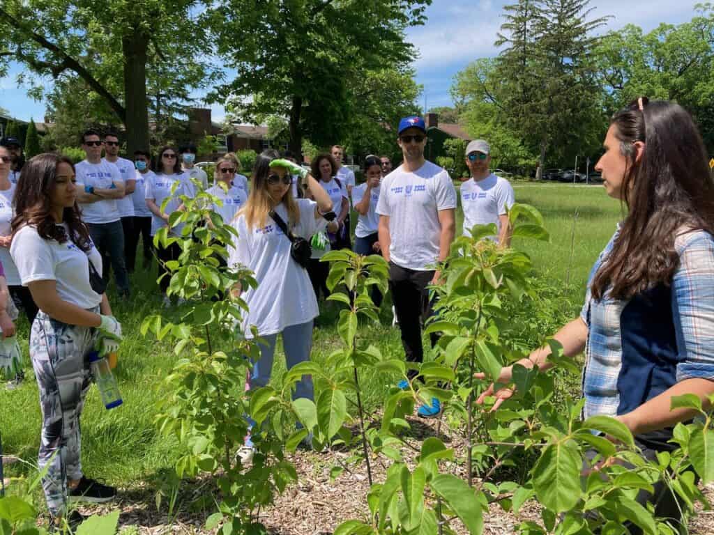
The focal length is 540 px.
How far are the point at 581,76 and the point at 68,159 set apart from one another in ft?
200

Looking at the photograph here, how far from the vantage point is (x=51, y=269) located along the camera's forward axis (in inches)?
101

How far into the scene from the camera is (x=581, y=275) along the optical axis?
8.76 metres

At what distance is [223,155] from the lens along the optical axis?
6234mm

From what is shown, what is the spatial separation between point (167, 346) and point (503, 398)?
4537mm

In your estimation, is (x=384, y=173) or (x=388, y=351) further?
(x=384, y=173)

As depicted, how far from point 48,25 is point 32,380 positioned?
12.5 metres

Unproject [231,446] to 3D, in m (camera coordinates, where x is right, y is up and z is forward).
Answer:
(-0.51, -0.72, 2.20)

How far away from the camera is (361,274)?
5.42 feet

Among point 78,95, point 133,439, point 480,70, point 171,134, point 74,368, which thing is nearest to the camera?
point 74,368

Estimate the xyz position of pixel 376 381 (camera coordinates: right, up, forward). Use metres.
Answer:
(0.15, -0.89, 4.22)

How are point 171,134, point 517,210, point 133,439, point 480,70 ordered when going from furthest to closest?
1. point 480,70
2. point 171,134
3. point 133,439
4. point 517,210

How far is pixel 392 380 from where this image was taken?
4188 mm

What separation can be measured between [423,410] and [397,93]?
37546 mm

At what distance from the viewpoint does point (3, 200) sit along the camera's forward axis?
4605mm

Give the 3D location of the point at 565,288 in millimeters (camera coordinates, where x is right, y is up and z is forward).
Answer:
(1756, -173, 4574)

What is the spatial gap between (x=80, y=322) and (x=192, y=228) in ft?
3.11

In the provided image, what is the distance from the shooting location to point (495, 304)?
4.05 feet

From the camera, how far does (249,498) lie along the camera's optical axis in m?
1.96

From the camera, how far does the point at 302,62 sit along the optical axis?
56.6 ft

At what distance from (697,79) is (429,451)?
220ft

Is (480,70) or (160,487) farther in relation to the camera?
(480,70)

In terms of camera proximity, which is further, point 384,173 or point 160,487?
point 384,173
